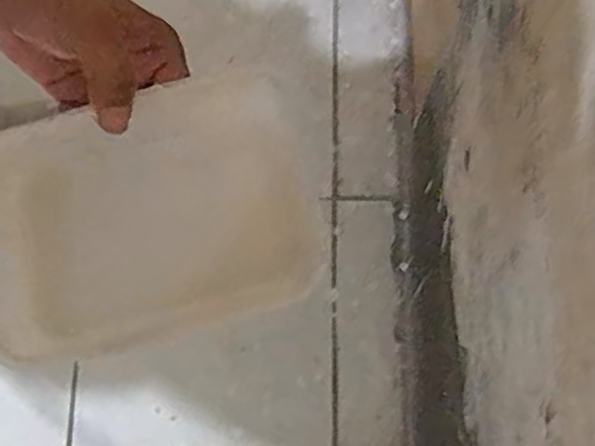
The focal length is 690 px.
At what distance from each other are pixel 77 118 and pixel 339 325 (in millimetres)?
500

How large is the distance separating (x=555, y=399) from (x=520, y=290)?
0.232 ft

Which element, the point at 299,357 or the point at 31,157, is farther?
the point at 299,357

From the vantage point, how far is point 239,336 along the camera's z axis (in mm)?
818

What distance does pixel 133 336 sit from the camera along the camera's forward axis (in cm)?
35.9

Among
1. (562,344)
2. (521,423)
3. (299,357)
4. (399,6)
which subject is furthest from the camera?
(399,6)

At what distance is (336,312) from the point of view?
2.635ft

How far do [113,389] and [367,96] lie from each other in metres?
0.460

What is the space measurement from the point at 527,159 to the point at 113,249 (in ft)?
0.704

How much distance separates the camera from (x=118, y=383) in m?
0.810

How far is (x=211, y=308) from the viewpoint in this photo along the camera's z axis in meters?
0.361

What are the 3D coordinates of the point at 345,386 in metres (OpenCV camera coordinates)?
(0.055, 0.187, 0.793)

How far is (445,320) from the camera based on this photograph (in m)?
0.778

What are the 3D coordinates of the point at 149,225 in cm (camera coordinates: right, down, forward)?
(-7.8, 0.1, 36.8)

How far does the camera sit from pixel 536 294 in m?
0.314

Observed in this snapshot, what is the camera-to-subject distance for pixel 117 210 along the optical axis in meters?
0.368

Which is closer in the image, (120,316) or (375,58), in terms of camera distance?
(120,316)

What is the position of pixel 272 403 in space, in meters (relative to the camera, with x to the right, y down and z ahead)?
(-0.029, 0.207, 0.794)

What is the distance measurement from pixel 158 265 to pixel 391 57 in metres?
0.578

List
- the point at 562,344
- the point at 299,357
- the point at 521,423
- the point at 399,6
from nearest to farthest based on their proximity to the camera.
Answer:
1. the point at 562,344
2. the point at 521,423
3. the point at 299,357
4. the point at 399,6

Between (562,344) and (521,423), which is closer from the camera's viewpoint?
(562,344)

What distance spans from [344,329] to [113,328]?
474 millimetres

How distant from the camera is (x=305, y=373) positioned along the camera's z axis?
79.9 centimetres
